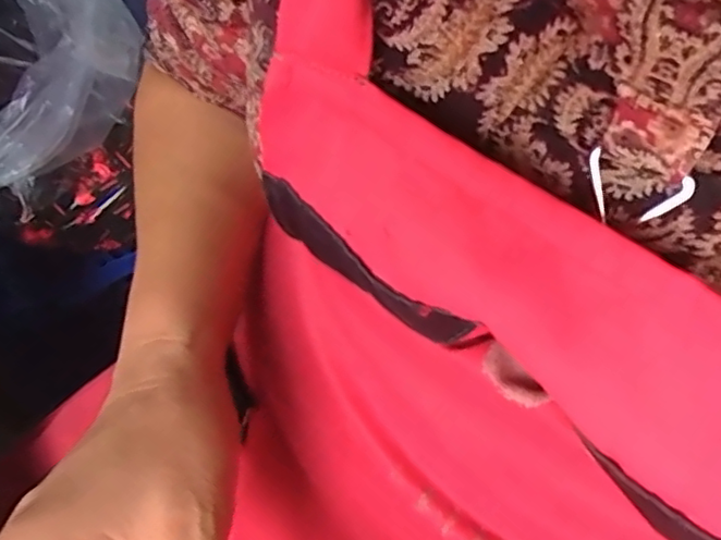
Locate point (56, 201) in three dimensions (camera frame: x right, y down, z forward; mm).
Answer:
(-304, -68, 632)

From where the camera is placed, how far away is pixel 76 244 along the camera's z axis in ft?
2.207

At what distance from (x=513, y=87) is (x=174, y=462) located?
148mm

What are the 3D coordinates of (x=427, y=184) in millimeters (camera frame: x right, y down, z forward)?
(17, -22, 169)

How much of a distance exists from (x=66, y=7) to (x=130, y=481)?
1.665 ft

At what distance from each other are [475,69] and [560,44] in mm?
22

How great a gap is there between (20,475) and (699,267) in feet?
1.338

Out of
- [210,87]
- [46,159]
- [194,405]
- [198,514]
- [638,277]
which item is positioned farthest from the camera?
[46,159]

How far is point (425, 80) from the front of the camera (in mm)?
180

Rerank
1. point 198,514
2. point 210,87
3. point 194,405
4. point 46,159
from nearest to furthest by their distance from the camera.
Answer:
point 198,514
point 194,405
point 210,87
point 46,159

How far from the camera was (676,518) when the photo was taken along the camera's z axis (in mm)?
159

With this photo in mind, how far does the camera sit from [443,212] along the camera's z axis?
0.165m

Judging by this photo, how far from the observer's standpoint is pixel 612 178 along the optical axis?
6.67 inches

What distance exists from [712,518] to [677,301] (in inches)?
2.06

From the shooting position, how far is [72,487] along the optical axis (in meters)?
0.195

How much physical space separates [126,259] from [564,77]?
2.083 ft

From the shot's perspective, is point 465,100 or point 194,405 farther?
point 194,405

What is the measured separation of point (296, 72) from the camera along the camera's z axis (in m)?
0.191

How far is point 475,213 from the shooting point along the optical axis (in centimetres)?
16.0

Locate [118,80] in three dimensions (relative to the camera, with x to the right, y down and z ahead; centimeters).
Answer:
(-24.4, -19.1, 63.8)

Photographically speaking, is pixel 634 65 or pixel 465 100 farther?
pixel 465 100

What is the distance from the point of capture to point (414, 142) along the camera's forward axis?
0.558 ft

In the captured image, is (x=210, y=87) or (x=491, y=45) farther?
(x=210, y=87)
